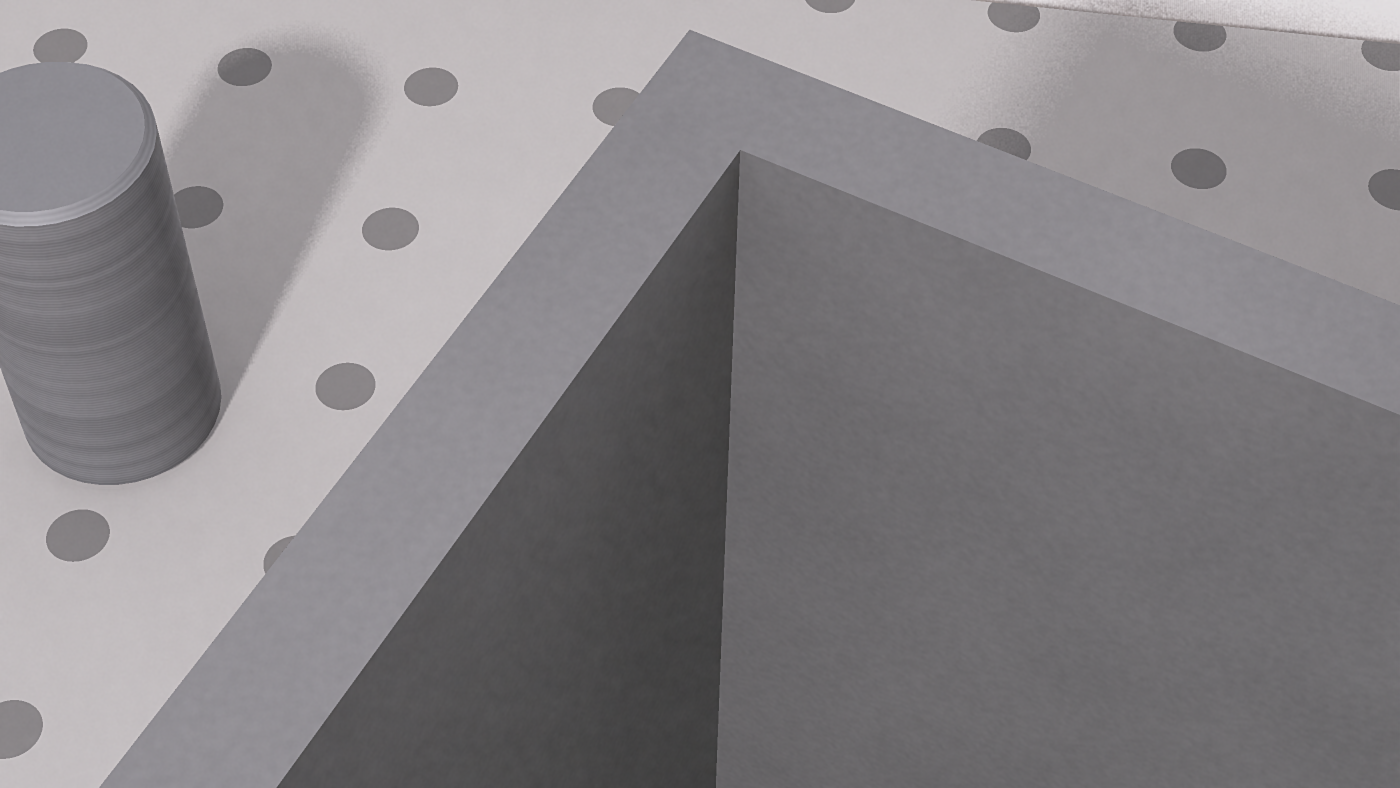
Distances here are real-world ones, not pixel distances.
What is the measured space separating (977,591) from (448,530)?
0.198 ft

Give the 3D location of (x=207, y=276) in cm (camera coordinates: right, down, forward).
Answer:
(-8.0, -1.9, 38.3)

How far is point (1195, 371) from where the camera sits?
16.0cm

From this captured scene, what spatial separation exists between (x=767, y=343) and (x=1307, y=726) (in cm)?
5.2

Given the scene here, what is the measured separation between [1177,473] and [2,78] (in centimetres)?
20.8

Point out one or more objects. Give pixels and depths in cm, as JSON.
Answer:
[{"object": "cylinder", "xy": [97, 281], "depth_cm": 32.0}]

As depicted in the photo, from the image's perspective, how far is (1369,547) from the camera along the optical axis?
6.47 inches

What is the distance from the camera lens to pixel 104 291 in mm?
322

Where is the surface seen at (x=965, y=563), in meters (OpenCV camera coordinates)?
(0.022, 0.014, 0.190)

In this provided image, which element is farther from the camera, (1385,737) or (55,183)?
(55,183)

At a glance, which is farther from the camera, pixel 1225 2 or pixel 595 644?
pixel 1225 2

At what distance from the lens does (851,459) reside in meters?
0.19

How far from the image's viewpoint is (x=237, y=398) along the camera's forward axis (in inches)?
14.48

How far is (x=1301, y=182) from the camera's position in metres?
0.40

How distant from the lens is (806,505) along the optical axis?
19.6 centimetres

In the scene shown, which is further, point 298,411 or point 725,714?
point 298,411

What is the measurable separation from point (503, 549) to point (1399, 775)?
75mm

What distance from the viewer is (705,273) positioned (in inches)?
6.72
